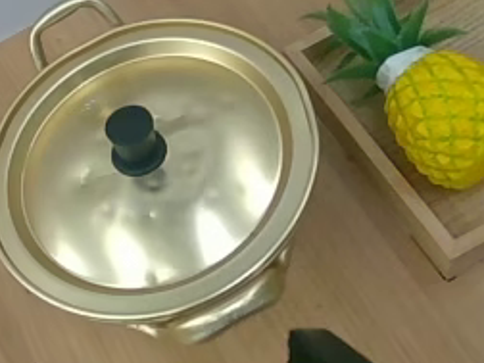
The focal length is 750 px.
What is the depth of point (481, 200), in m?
0.38
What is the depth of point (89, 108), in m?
0.40
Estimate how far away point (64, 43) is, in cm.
52.6
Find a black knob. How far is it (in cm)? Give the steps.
Position in the image: (139, 148)
Opposite edges: (117, 109), (148, 171)
Apparent size = sqrt((148 - 117)^2 + (171 - 109)^2) = 69 px
Actual size ≈ 3.3 cm
Distance from the camera = focal length * actual size / apparent size = 750 * 3.3 / 69 = 35.9 cm
